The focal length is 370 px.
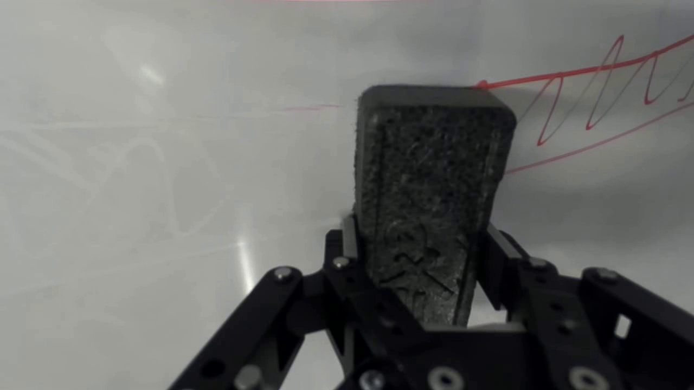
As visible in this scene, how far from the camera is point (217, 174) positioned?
5.53 inches

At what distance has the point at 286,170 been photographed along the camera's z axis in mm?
148

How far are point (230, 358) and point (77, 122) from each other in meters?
0.094

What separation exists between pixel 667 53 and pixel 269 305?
0.791 ft

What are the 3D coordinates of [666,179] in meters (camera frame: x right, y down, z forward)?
(0.207, -0.010, 0.236)

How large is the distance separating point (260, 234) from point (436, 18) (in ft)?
0.369

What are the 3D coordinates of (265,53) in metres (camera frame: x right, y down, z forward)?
(-0.027, -0.050, 0.131)

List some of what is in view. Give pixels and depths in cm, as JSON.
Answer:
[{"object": "eraser", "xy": [428, 178], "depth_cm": 13.6}, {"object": "thick red stroke", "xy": [576, 75], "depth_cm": 18.3}, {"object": "red zigzag", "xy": [555, 110], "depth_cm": 18.7}, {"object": "whiteboard", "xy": [97, 336], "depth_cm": 14.8}]

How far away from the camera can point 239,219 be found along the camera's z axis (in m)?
0.150

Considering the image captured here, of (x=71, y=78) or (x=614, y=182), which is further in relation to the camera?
(x=614, y=182)

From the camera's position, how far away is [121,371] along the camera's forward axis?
0.518 feet

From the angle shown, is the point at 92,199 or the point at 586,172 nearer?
the point at 92,199

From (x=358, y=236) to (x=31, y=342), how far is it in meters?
0.130

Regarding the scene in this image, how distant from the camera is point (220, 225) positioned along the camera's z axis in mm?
148

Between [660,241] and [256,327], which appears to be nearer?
[256,327]

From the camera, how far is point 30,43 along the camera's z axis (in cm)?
10.9

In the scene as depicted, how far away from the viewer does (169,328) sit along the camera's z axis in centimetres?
15.7

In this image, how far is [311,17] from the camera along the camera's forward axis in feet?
0.430
